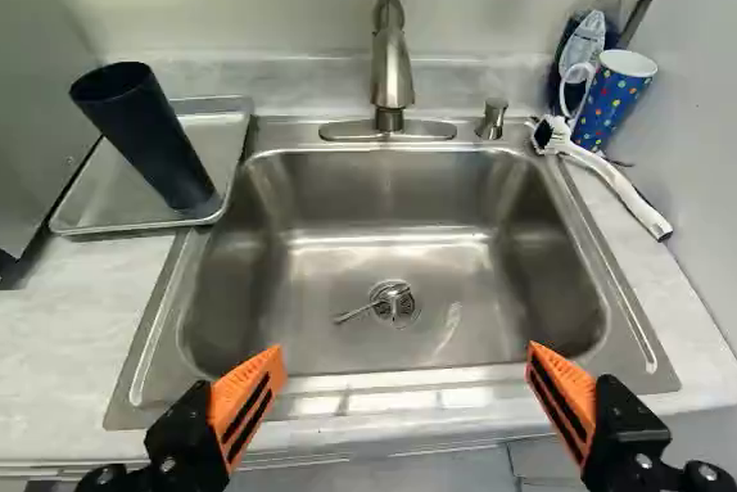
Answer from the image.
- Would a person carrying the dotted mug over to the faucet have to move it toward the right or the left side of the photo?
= left
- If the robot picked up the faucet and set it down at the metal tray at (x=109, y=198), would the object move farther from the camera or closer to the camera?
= farther
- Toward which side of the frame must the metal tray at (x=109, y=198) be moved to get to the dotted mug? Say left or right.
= right
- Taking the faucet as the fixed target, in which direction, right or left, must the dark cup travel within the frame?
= right
